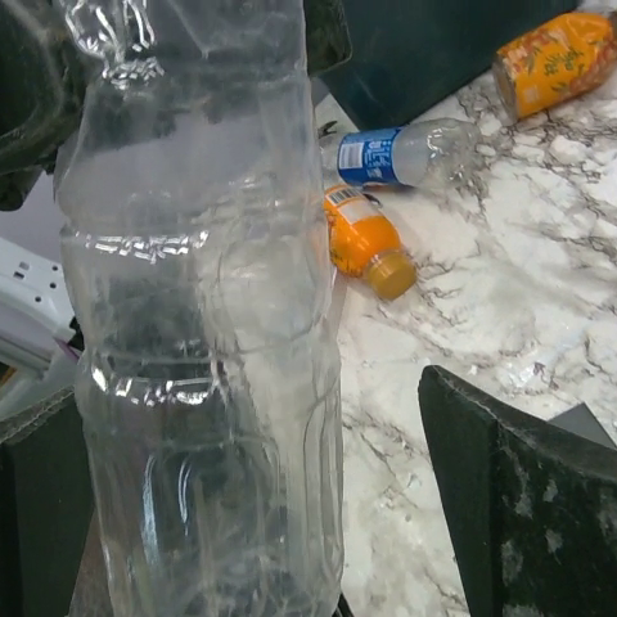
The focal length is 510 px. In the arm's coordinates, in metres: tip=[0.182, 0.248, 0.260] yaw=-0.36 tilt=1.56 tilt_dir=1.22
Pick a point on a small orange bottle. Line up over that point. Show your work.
Small orange bottle: at (366, 247)
Where the gripper would land: (510, 554)
Offset right in the picture ≈ -0.040 m
Offset up in the picture ≈ 0.247 m
Picture right, in the arm's axes = (cos(yaw), sin(yaw)) = (cos(-0.36), sin(-0.36)) = (0.936, -0.352)
Picture up, in the arm's axes = (-sin(yaw), cos(yaw)) = (0.352, 0.936)
Move = offset right × picture right + offset up × picture up = -0.040 × (0.936, -0.352) + 0.247 × (0.352, 0.936) = (0.050, 0.245) m
Goal = tip + move = (0.182, 0.248) + (0.050, 0.245) = (0.232, 0.493) m
Length of the move = √(0.050² + 0.245²) = 0.250 m
Already lined up (within 0.02 m)? 0.250 ≥ 0.02, so no
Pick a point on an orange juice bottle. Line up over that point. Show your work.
Orange juice bottle: at (563, 58)
Where the gripper would land: (510, 554)
Offset right in the picture ≈ 0.161 m
Offset up in the picture ≈ 0.352 m
Picture right, in the arm's axes = (cos(yaw), sin(yaw)) = (cos(-0.36), sin(-0.36)) = (0.936, -0.352)
Picture up, in the arm's axes = (-sin(yaw), cos(yaw)) = (0.352, 0.936)
Move = offset right × picture right + offset up × picture up = 0.161 × (0.936, -0.352) + 0.352 × (0.352, 0.936) = (0.275, 0.273) m
Goal = tip + move = (0.182, 0.248) + (0.275, 0.273) = (0.457, 0.521) m
Length of the move = √(0.275² + 0.273²) = 0.387 m
Already lined up (within 0.02 m)? 0.387 ≥ 0.02, so no
